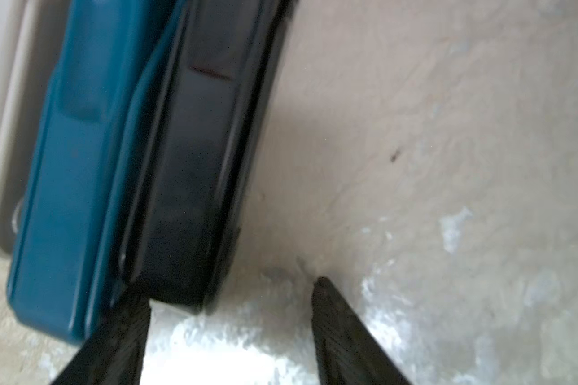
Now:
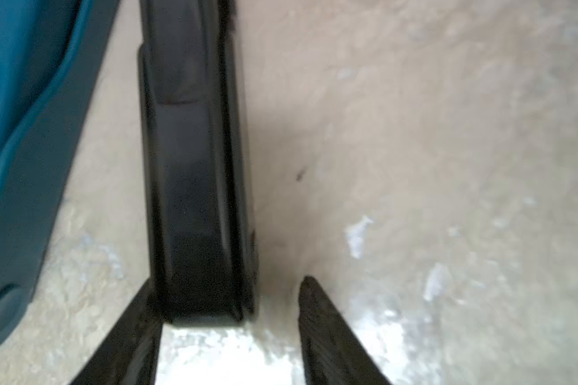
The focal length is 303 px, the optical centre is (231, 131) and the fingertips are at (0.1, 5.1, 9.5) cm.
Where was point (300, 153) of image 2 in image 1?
[397, 132]
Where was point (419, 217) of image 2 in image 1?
[529, 216]
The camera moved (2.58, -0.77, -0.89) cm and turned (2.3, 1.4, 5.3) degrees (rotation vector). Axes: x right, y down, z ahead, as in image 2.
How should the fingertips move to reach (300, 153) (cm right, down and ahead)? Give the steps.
In image 1: (397, 132)
Lens distortion: small
Corrected for the turn = (397, 132) rotated by (-2.3, -1.4, -5.3) degrees = (387, 129)
Shift in x = 387 − 300 = 87 px
Pixels from centre = 387 − 231 = 156 px
Depth = (focal length × move right − pixels from centre × move ahead) / shift = (303 × 2.58 − 156 × (-0.89)) / 87 = (781.74 − (-138.84)) / 87 = 920.58 / 87 = 10.6 cm
Right of the camera = (x − centre x) × depth / focal length = (300 − 231) × 10.6 / 303 = 2.4 cm
Down from the camera = (y − centre y) × depth / focal length = (153 − 131) × 10.6 / 303 = 0.8 cm
Offset = (right, down, depth) − fingertips = (2.4, 0.8, 10.6) − (0.1, 5.1, 9.5) = (2.3, -4.3, 1.1) cm
Between the fingers? no
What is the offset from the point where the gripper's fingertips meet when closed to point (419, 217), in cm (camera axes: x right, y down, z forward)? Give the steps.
In image 1: (529, 216)
Lens distortion: small
Corrected for the turn = (529, 216) rotated by (-2.3, -1.4, -5.3) degrees = (525, 200)
Shift in x = 525 − 419 = 106 px
Pixels from centre = 525 − 231 = 294 px
Depth = (focal length × move right − pixels from centre × move ahead) / shift = (303 × 2.58 − 294 × (-0.89)) / 106 = (781.74 − (-261.66)) / 106 = 1043.4 / 106 = 9.8 cm
Right of the camera ≈ 6.1 cm
Down from the camera ≈ 2.6 cm
Offset = (right, down, depth) − fingertips = (6.1, 2.6, 9.8) − (0.1, 5.1, 9.5) = (6.0, -2.5, 0.3) cm
Between the fingers? no
